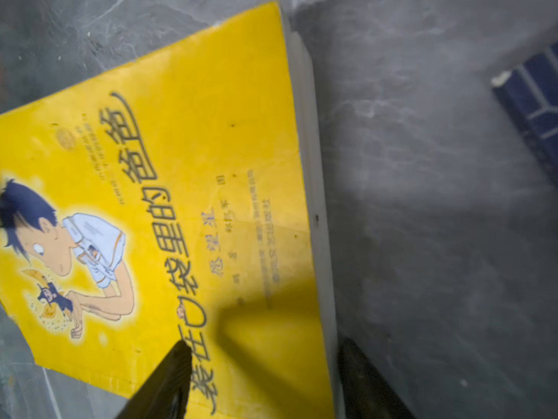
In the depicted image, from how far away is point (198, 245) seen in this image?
93 millimetres

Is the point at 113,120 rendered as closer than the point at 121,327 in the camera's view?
Yes

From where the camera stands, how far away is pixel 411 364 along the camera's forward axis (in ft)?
0.29

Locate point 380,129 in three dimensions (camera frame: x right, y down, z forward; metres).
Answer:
(0.034, -0.026, 0.091)

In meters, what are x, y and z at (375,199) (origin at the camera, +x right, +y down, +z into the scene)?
(0.033, -0.003, 0.091)

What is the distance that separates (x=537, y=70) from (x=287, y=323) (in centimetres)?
9.3

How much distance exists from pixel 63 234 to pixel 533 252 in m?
0.19

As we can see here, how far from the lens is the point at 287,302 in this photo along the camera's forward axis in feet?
0.27

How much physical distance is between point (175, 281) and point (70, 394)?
0.551 feet

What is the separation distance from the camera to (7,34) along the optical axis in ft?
0.70

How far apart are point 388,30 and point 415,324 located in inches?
3.63

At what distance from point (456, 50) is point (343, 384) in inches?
4.14

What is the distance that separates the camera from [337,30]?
9.6 centimetres

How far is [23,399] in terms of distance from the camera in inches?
8.31

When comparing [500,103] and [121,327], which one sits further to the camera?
[121,327]

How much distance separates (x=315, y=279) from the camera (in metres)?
0.08

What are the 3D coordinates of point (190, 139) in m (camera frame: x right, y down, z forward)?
(-0.030, -0.022, 0.084)

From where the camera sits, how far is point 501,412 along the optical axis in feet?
0.26

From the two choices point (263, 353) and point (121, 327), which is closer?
point (263, 353)

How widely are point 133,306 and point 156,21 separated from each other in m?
0.14

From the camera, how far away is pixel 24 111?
109 millimetres
